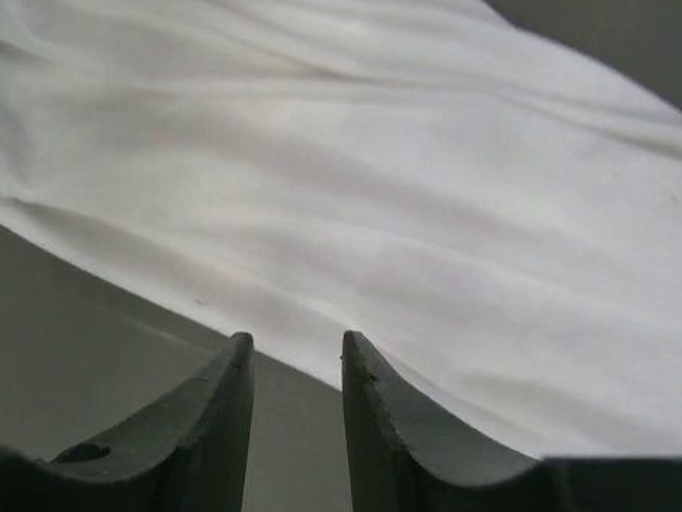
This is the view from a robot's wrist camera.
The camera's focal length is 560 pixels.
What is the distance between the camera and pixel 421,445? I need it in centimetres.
Around 7.8 centimetres
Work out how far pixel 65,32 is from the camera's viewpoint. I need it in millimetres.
Around 183 millimetres
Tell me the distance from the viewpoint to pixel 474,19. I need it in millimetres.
Around 208 millimetres
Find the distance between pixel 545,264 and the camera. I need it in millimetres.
Around 222 millimetres
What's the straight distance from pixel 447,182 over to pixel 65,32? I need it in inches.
Around 5.6 inches
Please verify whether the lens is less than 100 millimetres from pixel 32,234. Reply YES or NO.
NO
